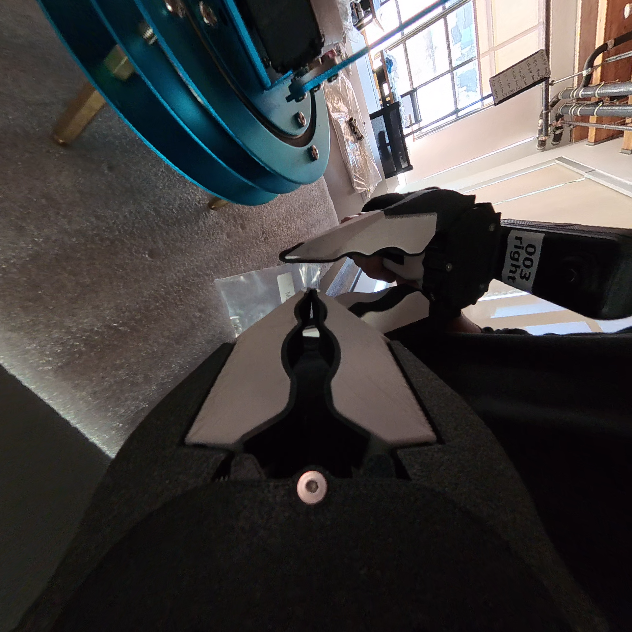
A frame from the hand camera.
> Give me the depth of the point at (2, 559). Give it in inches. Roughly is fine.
3
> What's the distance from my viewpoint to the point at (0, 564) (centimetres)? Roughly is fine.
8
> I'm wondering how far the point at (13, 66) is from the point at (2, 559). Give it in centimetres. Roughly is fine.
16
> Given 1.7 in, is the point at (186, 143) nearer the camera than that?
nope
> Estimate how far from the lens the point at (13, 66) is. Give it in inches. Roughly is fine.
4
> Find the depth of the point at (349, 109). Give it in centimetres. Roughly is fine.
45
